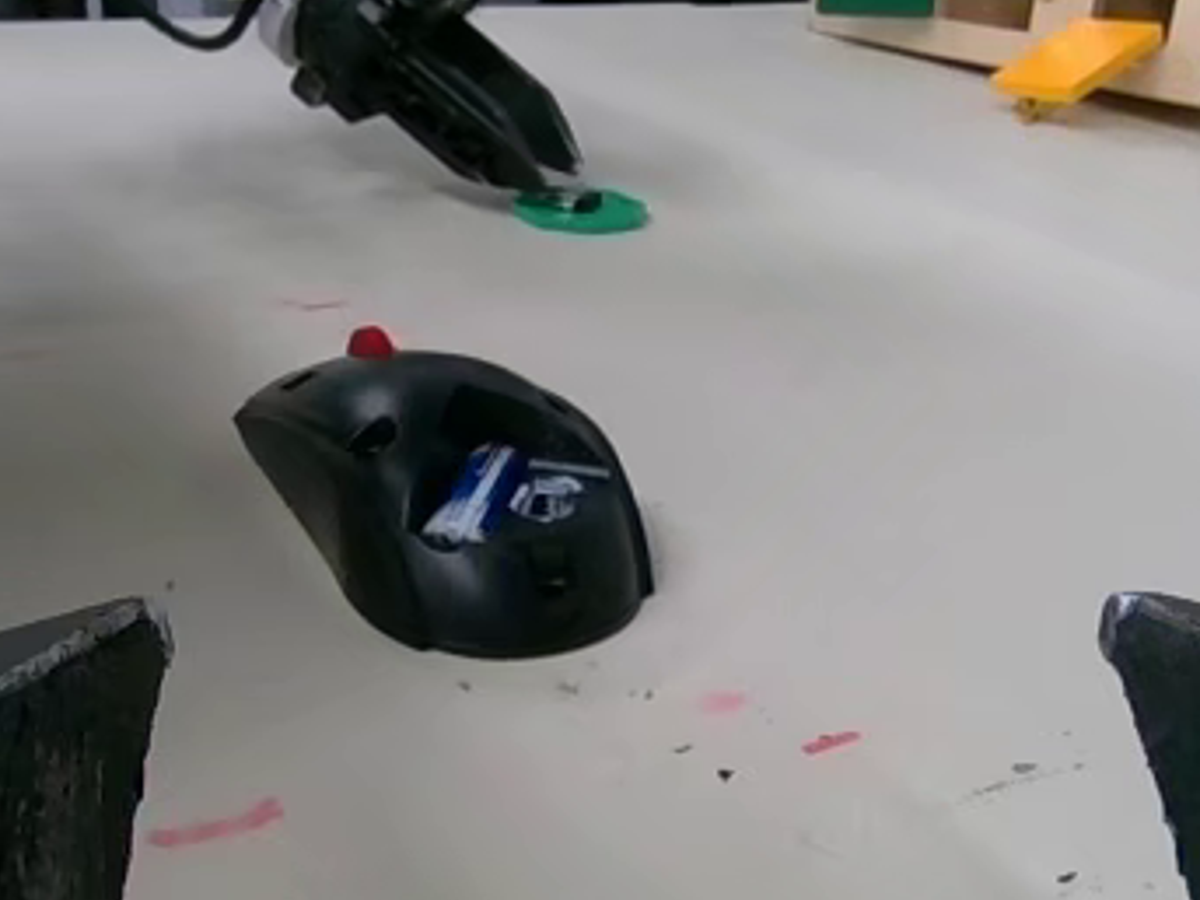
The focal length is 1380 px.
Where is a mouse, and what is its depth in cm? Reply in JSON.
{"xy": [463, 502], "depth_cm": 26.0}
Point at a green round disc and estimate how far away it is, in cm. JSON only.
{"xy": [603, 211], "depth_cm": 48.5}
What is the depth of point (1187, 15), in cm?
65.9
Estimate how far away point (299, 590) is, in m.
0.26
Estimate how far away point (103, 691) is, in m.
0.09
